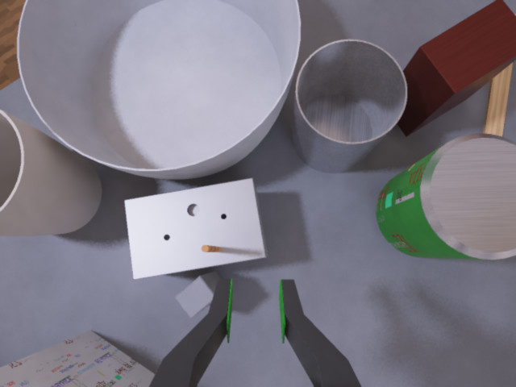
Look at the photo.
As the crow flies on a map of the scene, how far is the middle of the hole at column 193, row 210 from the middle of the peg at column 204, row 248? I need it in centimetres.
3.3
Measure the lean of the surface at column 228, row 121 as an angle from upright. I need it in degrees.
90
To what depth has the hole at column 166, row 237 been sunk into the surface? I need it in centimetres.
0.8
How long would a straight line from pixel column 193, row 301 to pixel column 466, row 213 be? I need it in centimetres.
17.7
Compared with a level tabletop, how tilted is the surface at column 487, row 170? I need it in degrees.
0
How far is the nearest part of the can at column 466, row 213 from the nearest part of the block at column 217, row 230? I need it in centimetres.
9.5
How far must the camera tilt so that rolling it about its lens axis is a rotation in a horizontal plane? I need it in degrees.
9
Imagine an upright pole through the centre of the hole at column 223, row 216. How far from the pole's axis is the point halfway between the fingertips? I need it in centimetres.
4.8
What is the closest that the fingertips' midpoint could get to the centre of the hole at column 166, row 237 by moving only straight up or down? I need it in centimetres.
7.2
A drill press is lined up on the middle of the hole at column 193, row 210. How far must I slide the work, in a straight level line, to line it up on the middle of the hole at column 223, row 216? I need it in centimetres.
2.2
